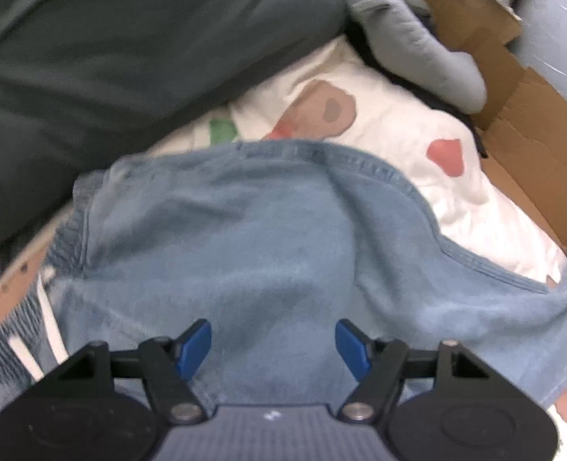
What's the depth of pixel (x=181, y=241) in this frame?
about 219 millimeters
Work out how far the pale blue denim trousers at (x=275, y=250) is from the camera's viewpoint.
about 218 millimeters
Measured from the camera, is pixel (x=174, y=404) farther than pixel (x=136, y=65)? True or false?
false
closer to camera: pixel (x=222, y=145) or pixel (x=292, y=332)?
pixel (x=292, y=332)
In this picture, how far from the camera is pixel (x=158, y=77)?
about 234 millimeters
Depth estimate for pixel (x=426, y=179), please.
about 301 millimeters
